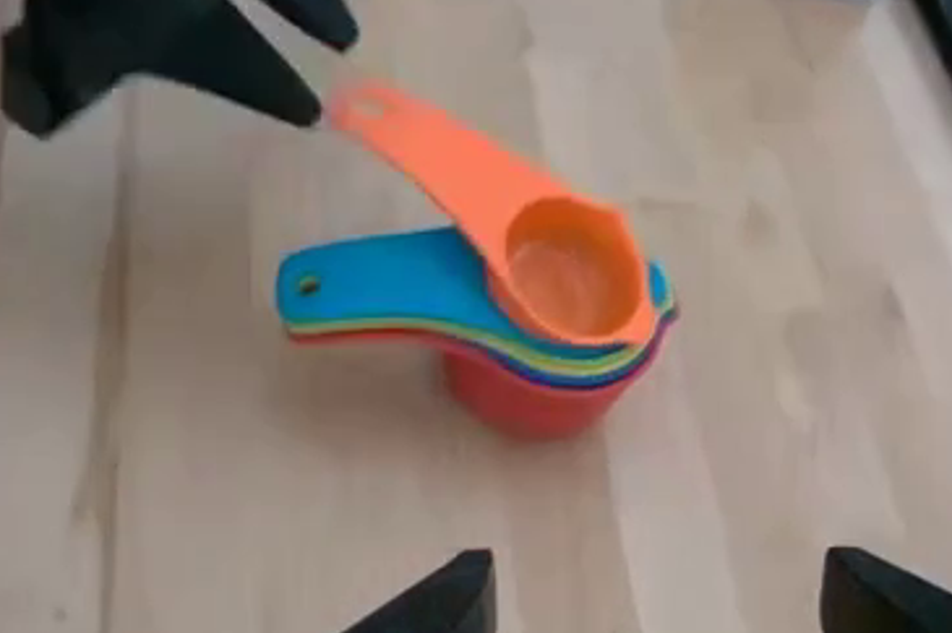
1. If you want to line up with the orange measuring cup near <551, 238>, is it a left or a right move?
Left.
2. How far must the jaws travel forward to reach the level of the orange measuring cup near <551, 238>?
22.1 centimetres.
